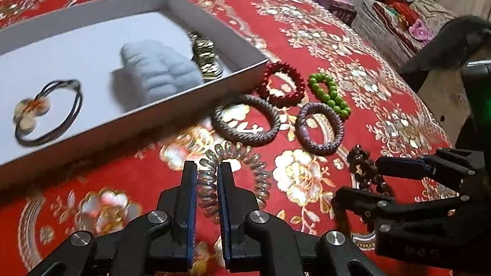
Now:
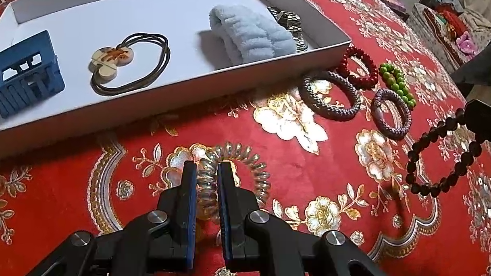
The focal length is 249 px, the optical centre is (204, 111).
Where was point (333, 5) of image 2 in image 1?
[262, 18]
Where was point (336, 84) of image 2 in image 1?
[255, 106]
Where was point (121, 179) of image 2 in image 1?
[43, 225]
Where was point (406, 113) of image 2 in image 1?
[338, 124]
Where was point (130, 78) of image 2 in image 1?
[46, 129]
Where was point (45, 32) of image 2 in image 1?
out of view
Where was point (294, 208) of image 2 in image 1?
[203, 244]
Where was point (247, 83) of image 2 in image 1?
[151, 122]
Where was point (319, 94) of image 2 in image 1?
[234, 121]
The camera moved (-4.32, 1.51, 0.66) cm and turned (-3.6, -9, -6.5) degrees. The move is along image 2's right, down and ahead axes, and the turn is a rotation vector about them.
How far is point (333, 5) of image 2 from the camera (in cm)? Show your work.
Same point in image 1: (262, 18)
Lens distortion: too large to triangulate
Depth: about 35.4 cm
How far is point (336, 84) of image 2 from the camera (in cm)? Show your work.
Same point in image 1: (255, 106)
Lens distortion: too large to triangulate
Depth: about 21.8 cm
